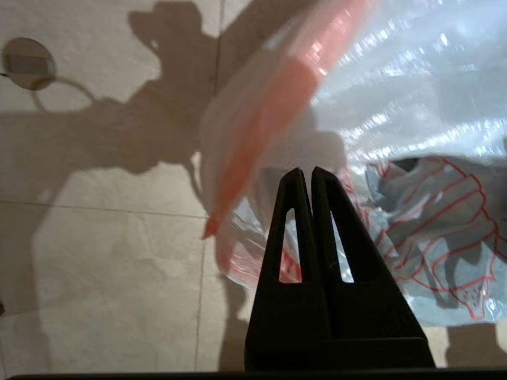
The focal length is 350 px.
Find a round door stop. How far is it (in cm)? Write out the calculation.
Position in the image: (27, 57)
Opposite edges: (11, 80), (44, 47)
Size in the image = sqrt((44 - 11)**2 + (80 - 47)**2) = 47 px
Real size ~ 5.9 cm
Distance from the camera = focal length * real size / size in the image = 350 * 5.9 / 47 = 43.9 cm
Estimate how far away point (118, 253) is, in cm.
51.6
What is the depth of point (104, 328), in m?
0.559
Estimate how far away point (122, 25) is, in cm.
41.3
